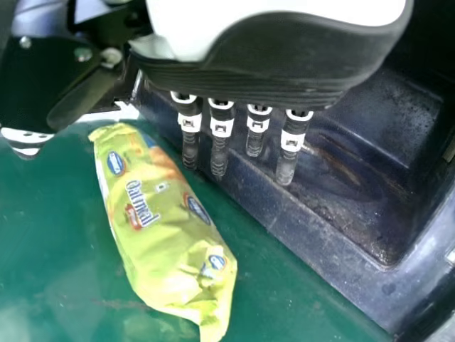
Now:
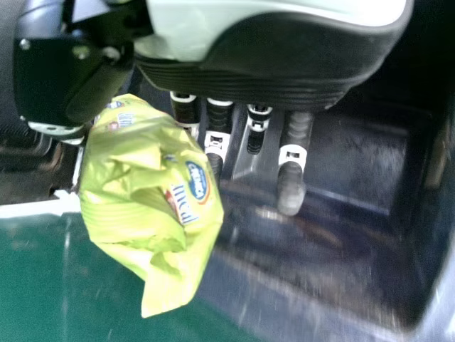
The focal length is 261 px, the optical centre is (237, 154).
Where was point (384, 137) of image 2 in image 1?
[421, 99]
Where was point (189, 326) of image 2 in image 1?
[231, 226]
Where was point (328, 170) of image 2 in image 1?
[363, 114]
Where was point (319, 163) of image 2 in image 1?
[356, 106]
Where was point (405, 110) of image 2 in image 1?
[445, 80]
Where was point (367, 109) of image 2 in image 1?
[411, 68]
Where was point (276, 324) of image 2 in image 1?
[297, 234]
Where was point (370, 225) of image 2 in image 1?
[389, 174]
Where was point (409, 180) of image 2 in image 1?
[432, 144]
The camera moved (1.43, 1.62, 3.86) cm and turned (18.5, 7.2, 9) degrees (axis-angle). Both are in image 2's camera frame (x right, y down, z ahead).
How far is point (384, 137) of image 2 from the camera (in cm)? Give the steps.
Same point in image 1: (421, 99)
Lens distortion: too large to triangulate
Estimated depth ≈ 36.7 cm
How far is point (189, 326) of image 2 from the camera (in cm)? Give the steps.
Same point in image 1: (231, 226)
Lens distortion: too large to triangulate
Estimated depth ≈ 13.3 cm
